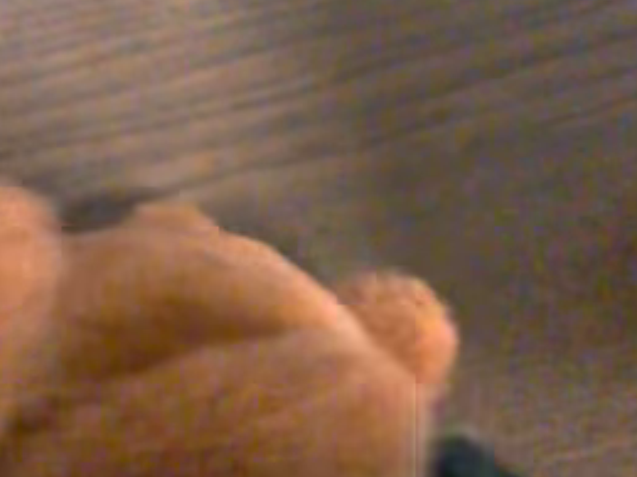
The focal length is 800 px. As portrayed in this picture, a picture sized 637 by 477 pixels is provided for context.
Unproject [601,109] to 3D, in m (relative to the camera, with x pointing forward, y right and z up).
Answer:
(0.179, 0.059, 0.028)

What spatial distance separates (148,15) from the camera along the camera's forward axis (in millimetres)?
176

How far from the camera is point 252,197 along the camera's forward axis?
169mm

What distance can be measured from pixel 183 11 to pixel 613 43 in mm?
94

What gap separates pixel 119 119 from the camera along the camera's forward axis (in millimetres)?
170

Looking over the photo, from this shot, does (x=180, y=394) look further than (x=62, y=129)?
No

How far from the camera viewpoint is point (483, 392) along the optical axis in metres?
0.165

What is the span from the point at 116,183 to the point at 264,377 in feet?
0.333

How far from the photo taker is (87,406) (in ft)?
0.240

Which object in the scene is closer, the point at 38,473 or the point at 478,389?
the point at 38,473

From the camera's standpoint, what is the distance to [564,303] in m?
0.170

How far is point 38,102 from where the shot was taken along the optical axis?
0.169 metres

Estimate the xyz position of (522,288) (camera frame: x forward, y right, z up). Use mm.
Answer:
(170, 40, -10)

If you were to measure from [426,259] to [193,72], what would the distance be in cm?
6.4

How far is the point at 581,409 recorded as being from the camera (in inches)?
6.52

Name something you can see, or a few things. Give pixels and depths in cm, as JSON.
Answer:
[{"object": "orange-brown plush toy", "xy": [57, 367], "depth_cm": 7.5}]

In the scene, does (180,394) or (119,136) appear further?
(119,136)
